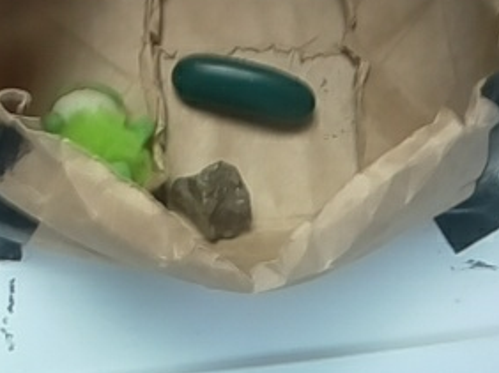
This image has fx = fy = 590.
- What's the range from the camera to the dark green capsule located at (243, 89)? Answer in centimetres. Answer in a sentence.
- The z-distance from the camera to the dark green capsule located at (243, 89) is 28.5 centimetres.
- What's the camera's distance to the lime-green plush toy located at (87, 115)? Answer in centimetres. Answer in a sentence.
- Looking through the camera, the lime-green plush toy located at (87, 115) is about 26.1 centimetres away.
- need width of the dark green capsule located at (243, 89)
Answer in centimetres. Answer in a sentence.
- Side to side, the width of the dark green capsule located at (243, 89) is about 2.7 centimetres.
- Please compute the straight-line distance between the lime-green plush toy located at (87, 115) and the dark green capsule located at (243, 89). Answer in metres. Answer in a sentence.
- As the crow flies, the lime-green plush toy located at (87, 115) to the dark green capsule located at (243, 89) is 0.079 metres.
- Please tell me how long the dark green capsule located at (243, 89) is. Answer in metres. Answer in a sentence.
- The real-world length of the dark green capsule located at (243, 89) comes to approximately 0.072 metres.
